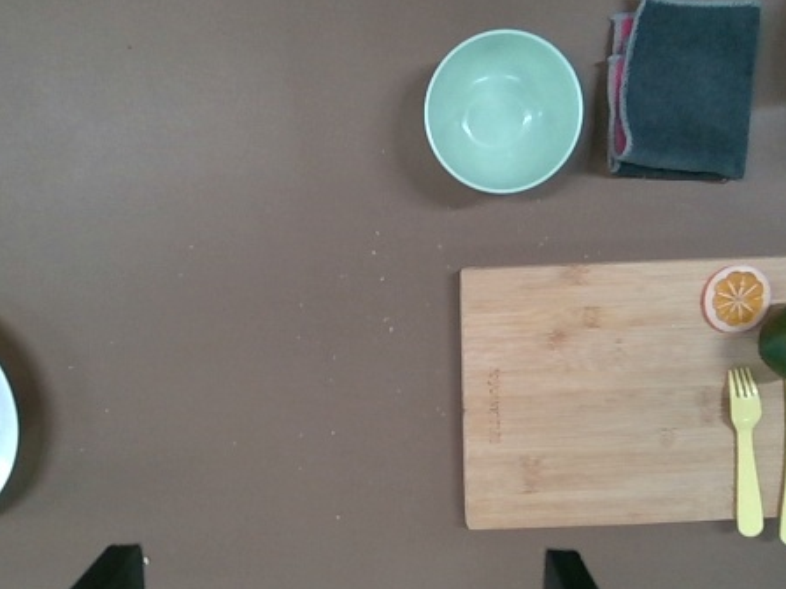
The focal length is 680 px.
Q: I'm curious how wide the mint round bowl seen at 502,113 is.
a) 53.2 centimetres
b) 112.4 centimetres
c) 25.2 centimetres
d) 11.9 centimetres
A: d)
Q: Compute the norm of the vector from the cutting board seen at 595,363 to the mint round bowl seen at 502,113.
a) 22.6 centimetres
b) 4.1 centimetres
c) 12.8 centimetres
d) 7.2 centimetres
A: a)
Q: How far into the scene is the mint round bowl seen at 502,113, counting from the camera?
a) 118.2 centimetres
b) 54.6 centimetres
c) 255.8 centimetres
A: b)
